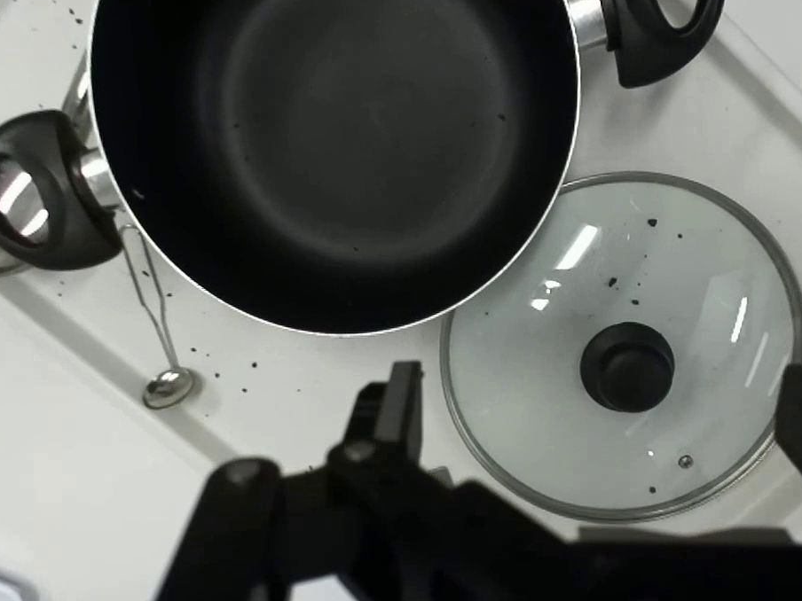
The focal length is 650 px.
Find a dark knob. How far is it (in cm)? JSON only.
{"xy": [625, 358], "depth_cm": 44.1}
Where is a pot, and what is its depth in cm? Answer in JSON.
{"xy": [337, 126], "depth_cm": 44.1}
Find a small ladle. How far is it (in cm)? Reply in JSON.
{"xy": [172, 385], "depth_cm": 47.3}
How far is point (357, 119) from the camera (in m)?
0.439
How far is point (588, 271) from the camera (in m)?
0.451
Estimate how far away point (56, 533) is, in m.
0.510
